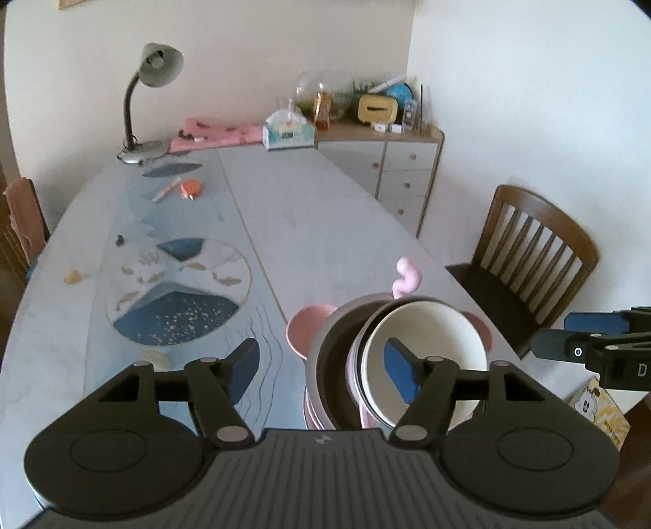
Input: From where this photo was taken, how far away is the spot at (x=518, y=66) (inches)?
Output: 28.3 in.
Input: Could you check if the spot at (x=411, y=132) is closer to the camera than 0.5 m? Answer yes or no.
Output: No.
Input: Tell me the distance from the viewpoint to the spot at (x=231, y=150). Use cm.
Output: 92.1 cm.
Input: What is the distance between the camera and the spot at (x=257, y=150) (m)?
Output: 0.924 m.
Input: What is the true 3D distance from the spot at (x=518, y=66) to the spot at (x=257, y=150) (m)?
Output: 0.978 m.
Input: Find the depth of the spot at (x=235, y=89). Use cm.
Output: 104.1 cm.
